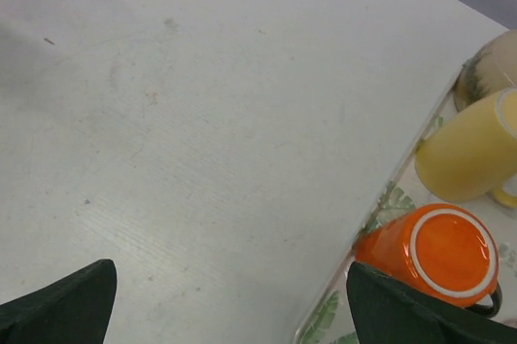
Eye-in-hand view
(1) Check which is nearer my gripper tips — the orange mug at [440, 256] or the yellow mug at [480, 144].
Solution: the orange mug
